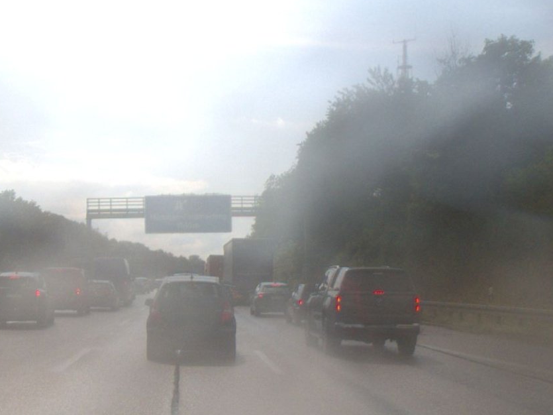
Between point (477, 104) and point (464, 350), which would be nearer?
point (464, 350)

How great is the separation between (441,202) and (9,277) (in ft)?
94.5

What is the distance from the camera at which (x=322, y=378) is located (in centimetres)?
1695

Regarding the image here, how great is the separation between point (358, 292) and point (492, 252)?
32.7 metres

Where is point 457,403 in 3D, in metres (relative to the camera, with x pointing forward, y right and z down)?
(13.55, 2.28, 2.36)

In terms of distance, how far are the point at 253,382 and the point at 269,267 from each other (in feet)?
163

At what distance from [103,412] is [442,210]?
150 ft

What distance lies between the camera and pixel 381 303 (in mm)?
21432

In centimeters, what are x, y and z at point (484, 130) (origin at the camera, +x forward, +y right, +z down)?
(5389, 1025, -361)

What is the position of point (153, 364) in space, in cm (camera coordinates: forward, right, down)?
(1977, -228, 280)

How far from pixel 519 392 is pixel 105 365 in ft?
24.3

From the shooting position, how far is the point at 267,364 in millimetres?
19563

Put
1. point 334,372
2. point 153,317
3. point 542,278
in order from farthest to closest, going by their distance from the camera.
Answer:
point 542,278
point 153,317
point 334,372

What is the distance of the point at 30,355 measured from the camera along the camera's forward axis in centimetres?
2116

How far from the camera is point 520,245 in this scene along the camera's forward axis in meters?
50.7

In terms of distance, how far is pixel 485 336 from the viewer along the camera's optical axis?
3027 centimetres

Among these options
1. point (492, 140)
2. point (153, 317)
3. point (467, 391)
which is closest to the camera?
point (467, 391)

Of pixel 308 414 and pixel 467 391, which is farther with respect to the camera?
pixel 467 391

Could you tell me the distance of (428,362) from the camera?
20.6 metres

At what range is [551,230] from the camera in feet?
168

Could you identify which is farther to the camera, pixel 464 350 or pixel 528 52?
pixel 528 52

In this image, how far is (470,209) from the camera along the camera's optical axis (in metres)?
54.7

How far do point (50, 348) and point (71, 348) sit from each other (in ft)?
1.56
